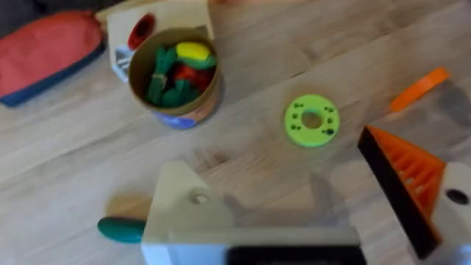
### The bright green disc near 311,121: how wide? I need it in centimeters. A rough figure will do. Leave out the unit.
9

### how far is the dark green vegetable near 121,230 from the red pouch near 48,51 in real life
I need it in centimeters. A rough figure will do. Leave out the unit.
34

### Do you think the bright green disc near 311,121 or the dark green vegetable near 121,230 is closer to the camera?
dark green vegetable

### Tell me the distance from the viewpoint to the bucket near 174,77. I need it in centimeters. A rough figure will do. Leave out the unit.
46

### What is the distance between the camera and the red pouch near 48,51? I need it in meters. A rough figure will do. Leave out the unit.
0.48

